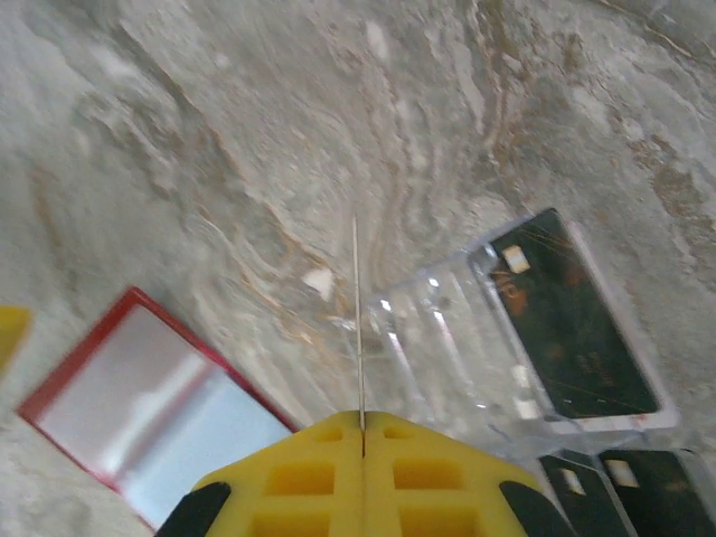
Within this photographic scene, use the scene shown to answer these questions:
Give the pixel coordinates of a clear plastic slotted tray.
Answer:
(448, 337)

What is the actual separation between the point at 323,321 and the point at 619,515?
0.593 ft

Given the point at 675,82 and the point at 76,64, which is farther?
the point at 76,64

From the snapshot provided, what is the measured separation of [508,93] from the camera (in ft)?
0.990

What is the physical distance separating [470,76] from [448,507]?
0.305 metres

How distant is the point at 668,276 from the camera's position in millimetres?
278

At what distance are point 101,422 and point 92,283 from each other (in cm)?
9.2

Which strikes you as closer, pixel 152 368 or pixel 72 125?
pixel 152 368

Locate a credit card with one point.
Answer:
(573, 319)

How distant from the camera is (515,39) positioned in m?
0.307

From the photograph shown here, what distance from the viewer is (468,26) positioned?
1.018ft

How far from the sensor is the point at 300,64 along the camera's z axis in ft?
1.026

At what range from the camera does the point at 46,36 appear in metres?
0.327

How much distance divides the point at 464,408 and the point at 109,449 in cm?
22.8

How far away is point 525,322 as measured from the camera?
198 millimetres

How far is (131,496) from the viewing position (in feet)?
0.885

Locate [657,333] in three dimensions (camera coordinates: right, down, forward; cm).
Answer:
(18.8, 4.1, 27.3)

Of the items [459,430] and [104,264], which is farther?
[104,264]

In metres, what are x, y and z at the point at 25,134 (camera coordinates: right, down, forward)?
(-0.244, -0.098, 0.315)
